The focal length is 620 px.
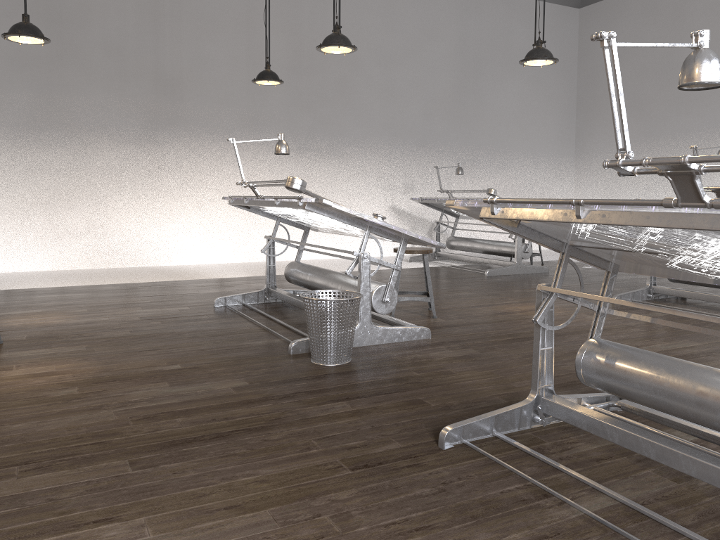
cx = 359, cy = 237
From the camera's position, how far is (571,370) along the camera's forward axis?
334cm

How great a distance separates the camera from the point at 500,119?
1062cm

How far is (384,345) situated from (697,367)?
2.04m

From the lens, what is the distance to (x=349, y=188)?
9.36 m

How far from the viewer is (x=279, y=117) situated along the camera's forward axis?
878 centimetres

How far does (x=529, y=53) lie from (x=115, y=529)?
448 centimetres

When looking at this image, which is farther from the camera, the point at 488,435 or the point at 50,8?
the point at 50,8

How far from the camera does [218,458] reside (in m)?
2.19

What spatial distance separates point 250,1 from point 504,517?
8.04 m

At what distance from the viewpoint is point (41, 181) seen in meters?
7.45

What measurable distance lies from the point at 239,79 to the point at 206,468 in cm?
711

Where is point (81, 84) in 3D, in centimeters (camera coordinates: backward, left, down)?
(-758, 340, -187)

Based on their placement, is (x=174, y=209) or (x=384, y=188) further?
(x=384, y=188)

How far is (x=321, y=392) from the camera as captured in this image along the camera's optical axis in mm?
2925

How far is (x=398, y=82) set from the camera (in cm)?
964

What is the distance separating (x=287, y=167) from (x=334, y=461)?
7.01 meters

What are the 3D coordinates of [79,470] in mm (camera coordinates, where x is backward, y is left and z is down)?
(-2079, 938, 779)

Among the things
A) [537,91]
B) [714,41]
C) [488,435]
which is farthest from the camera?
[537,91]

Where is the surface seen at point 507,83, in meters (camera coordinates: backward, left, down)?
(-10.63, -2.51, -2.63)

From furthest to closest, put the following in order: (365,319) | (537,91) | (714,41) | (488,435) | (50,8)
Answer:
(537,91) > (714,41) > (50,8) > (365,319) > (488,435)

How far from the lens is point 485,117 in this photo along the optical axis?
10.5m

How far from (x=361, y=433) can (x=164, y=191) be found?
20.9 feet

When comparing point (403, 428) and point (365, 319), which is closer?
point (403, 428)
